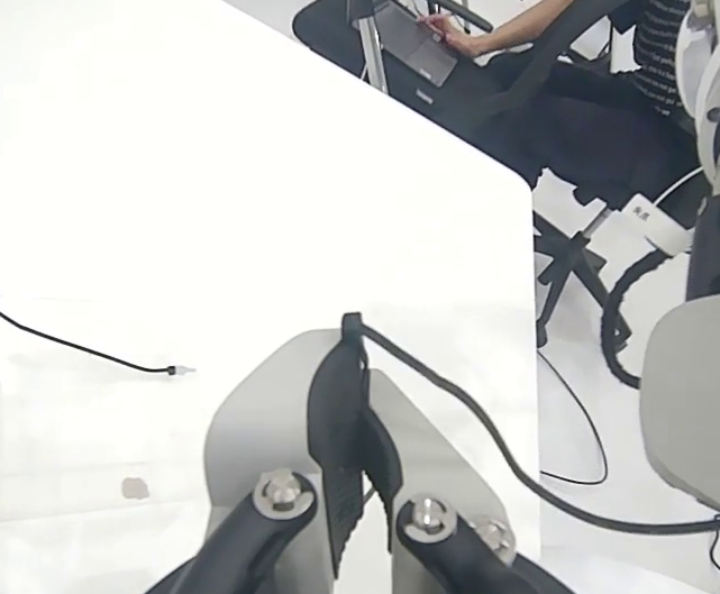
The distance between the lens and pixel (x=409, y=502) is 8.8 centimeters.
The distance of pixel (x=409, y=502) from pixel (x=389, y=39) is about 124.8 centimeters.
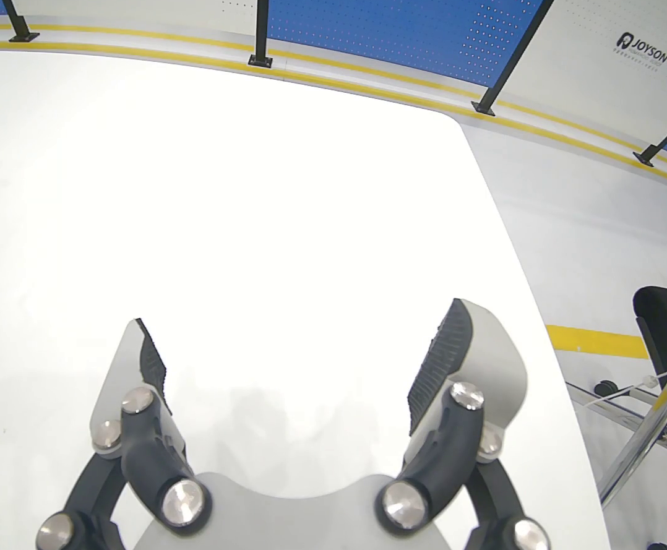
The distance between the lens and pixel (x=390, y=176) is 35.2 centimeters.
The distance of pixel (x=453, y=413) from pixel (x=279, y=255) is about 19.8 centimeters.
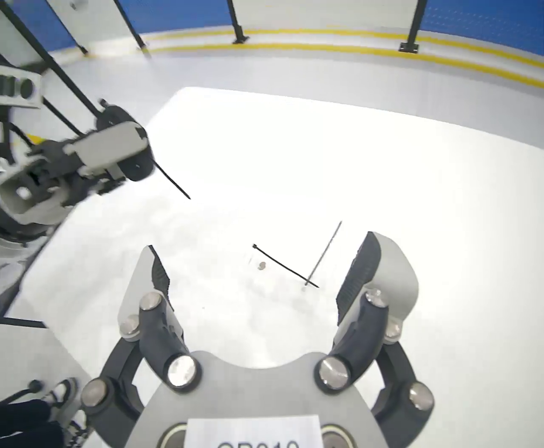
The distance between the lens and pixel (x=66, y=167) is 14.2 centimeters.
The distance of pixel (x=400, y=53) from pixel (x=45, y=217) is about 213.3 centimeters.
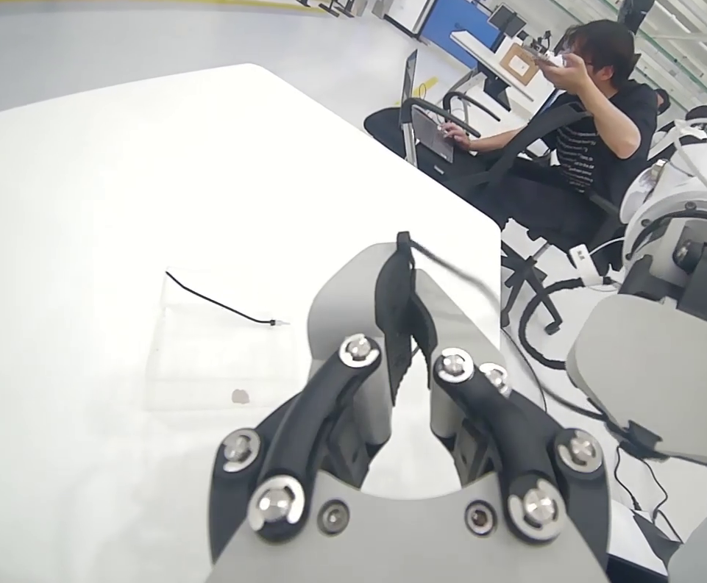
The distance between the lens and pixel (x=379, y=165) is 63.6 centimeters.
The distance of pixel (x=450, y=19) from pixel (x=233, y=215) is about 643.9 centimeters.
